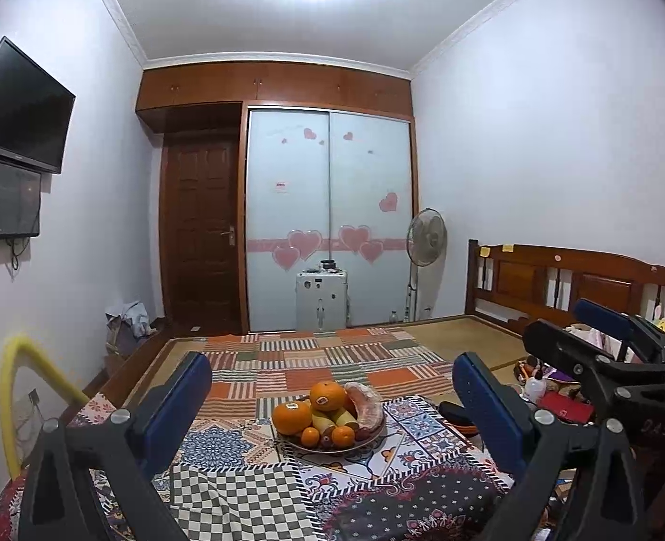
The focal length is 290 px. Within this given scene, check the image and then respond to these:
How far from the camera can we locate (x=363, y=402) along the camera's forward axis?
19.21 inches

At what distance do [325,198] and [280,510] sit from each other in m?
2.31

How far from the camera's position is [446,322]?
68.55 inches

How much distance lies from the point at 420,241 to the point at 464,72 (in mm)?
1374

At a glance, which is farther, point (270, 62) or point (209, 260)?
point (209, 260)

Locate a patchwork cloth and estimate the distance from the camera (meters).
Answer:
(427,482), 0.325 meters

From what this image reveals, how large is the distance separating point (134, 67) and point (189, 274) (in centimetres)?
213.1

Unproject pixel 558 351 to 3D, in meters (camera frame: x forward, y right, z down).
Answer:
(0.102, 0.106, 0.038)

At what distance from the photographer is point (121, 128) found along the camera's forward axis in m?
1.67

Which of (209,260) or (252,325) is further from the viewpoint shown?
(209,260)

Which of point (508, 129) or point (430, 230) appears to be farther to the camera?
point (430, 230)

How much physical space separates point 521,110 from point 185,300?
327.9 cm

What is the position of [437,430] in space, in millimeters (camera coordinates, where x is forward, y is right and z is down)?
(451, 192, 293)

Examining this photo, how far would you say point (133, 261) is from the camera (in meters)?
2.17

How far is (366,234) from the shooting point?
2501 millimetres

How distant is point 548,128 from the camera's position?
3.589 ft

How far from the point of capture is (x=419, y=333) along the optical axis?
157.0 centimetres

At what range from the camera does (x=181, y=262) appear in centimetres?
271.9

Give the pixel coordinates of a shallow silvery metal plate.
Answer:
[371,438]
